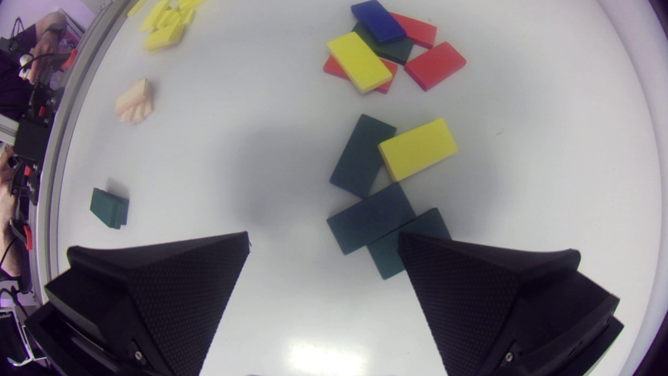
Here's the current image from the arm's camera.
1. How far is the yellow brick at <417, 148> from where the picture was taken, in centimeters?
12.3 centimeters
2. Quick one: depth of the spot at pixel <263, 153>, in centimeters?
13.9 centimeters
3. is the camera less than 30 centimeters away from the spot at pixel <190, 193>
Yes
